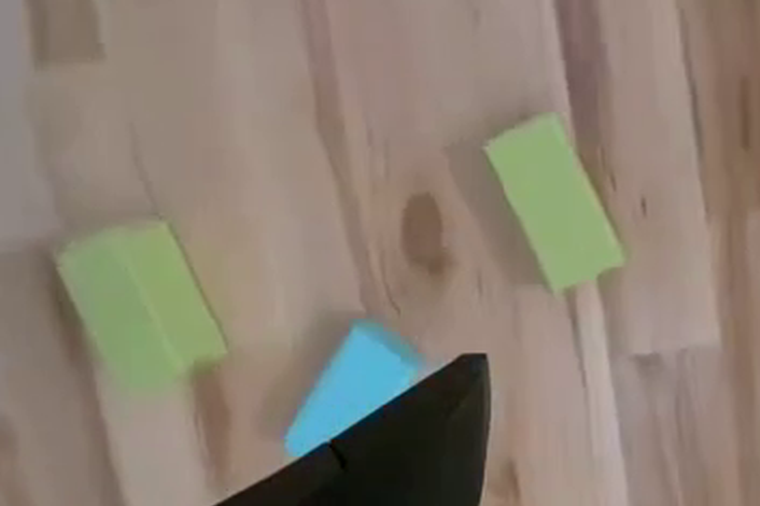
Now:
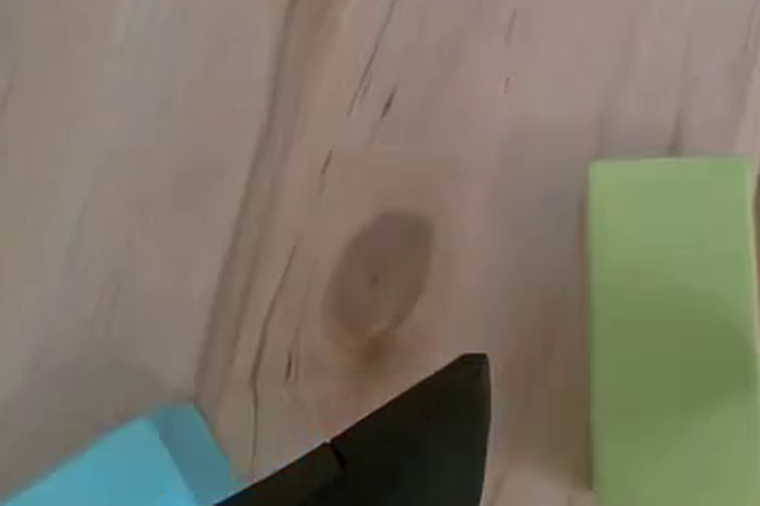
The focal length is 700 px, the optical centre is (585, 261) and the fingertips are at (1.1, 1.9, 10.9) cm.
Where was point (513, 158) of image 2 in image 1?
[451, 142]
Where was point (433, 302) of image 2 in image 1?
[450, 235]
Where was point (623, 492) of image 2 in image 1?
[556, 276]
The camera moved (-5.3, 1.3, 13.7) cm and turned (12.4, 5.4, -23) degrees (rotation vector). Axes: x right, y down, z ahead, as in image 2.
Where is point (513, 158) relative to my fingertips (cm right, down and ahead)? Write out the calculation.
In image 1: (451, 142)
Lens distortion: small
Corrected for the turn = (451, 142) rotated by (-12.4, -5.4, 23) degrees = (414, 234)
Parallax in x = 414 - 513 = -99 px
Pixels from centre = 414 - 585 = -171 px
Depth = (focal length * move right - pixels from centre * move ahead) / parallax = (700 * (-5.3) - (-171) * 13.7) / (-99) = (-3710 - (-2342.7)) / (-99) = -1367.3 / (-99) = 13.8 cm
Right of the camera = (x - centre x) * depth / focal length = (513 - 585) * 13.8 / 700 = -1.4 cm
Down from the camera = (y - centre y) * depth / focal length = (158 - 261) * 13.8 / 700 = -2.0 cm
Offset = (right, down, depth) - fingertips = (-1.4, -2.0, 13.8) - (1.1, 1.9, 10.9) = (-2.5, -3.9, 2.9) cm
Would the fingertips close on that exact spot? no
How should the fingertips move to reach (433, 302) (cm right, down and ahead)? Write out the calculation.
In image 1: (450, 235)
Lens distortion: small
Corrected for the turn = (450, 235) rotated by (-12.4, -5.4, 23) degrees = (372, 319)
Parallax in x = 372 - 433 = -61 px
Pixels from centre = 372 - 585 = -213 px
Depth = (focal length * move right - pixels from centre * move ahead) / parallax = (700 * (-5.3) - (-213) * 13.7) / (-61) = (-3710 - (-2918.1)) / (-61) = -791.9 / (-61) = 13.0 cm
Right of the camera = (x - centre x) * depth / focal length = (433 - 585) * 13.0 / 700 = -2.8 cm
Down from the camera = (y - centre y) * depth / focal length = (302 - 261) * 13.0 / 700 = 0.8 cm
Offset = (right, down, depth) - fingertips = (-2.8, 0.8, 13.0) - (1.1, 1.9, 10.9) = (-3.9, -1.1, 2.1) cm
Would the fingertips close on that exact spot? no
